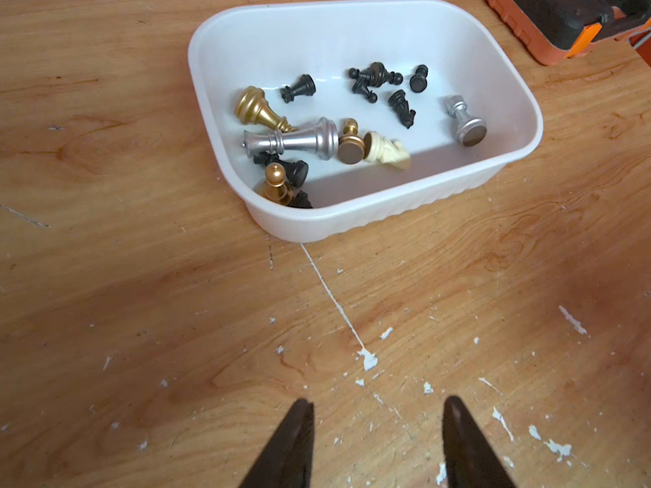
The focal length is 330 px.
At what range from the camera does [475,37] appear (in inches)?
10.76

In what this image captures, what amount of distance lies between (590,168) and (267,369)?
0.36 metres

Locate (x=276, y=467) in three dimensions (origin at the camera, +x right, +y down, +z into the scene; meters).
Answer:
(-0.009, 0.043, 0.073)

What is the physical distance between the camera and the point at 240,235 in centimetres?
24.6

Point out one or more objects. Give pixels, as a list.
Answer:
- white storage box [359, 219]

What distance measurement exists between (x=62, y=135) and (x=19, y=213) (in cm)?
5.8

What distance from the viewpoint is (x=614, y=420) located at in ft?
0.72

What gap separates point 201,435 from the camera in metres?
0.20

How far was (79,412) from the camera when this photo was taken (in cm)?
20.0

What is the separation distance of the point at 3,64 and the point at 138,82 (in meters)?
0.09

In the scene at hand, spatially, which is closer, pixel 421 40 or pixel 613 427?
pixel 613 427

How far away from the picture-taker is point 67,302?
8.66 inches

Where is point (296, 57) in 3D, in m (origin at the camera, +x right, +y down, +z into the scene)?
(-0.022, -0.147, 0.277)

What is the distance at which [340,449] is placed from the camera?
202 mm

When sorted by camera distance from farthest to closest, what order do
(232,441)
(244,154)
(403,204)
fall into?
(244,154) > (403,204) > (232,441)

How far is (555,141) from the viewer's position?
319 millimetres

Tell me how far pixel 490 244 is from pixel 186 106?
0.27 m

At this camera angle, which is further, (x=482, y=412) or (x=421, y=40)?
(x=421, y=40)
